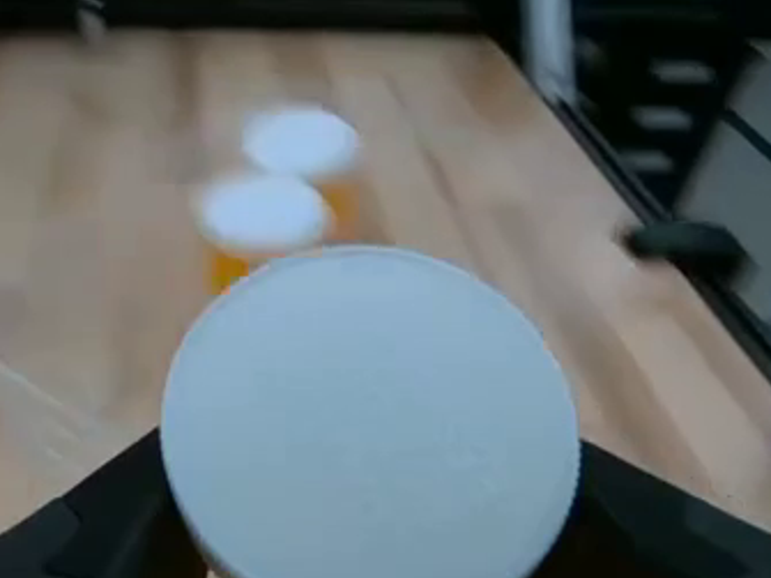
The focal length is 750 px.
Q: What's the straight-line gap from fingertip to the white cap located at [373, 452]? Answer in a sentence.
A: Distance is 0.031 metres.
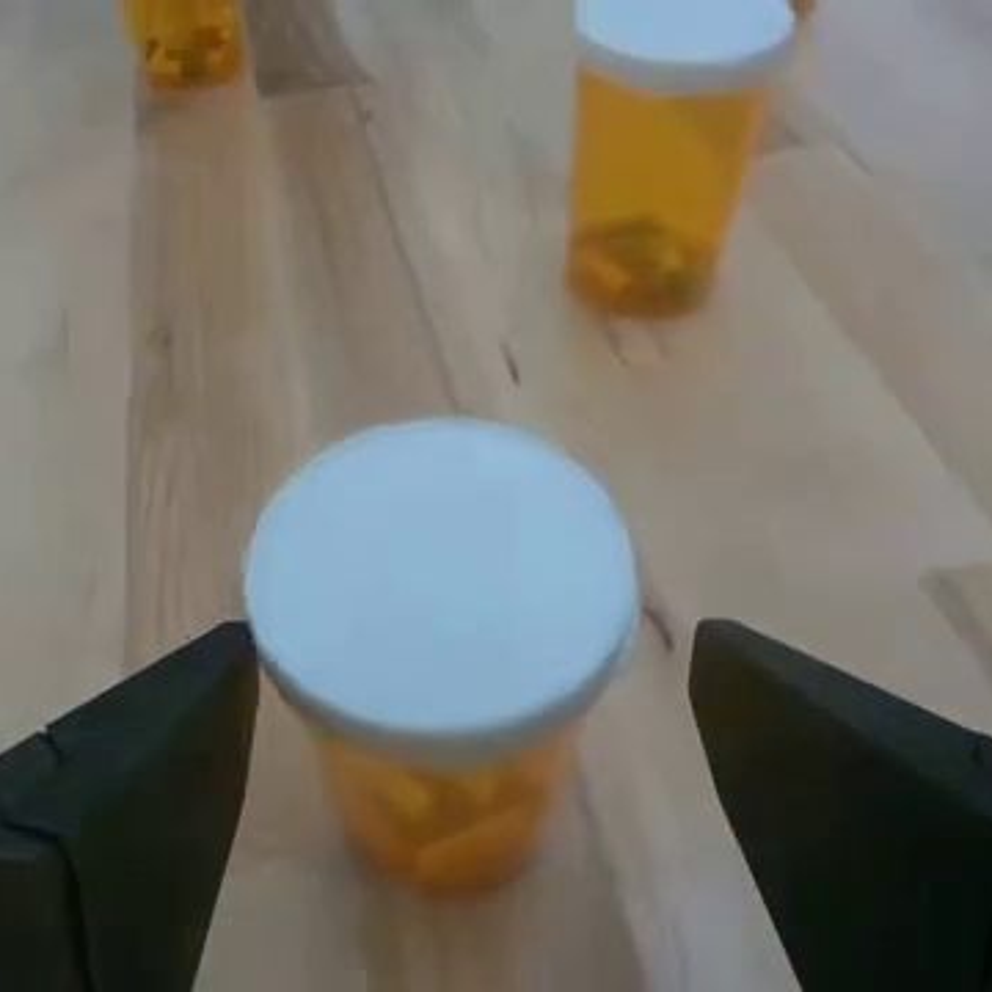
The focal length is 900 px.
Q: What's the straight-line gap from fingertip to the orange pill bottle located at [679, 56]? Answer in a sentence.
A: Distance is 0.134 metres.
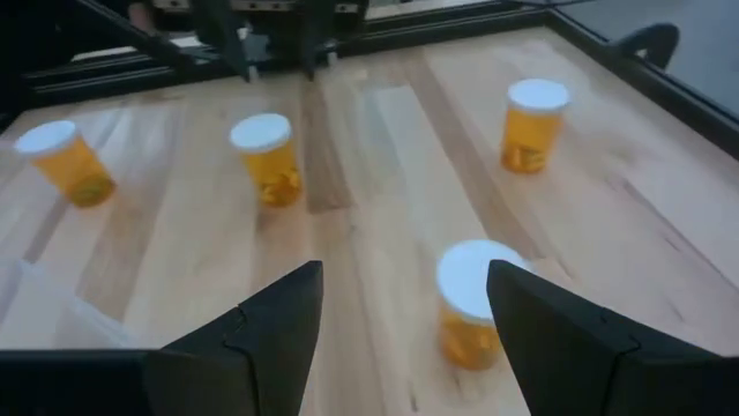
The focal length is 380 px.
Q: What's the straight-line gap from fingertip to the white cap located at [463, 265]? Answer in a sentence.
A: Distance is 0.082 metres.
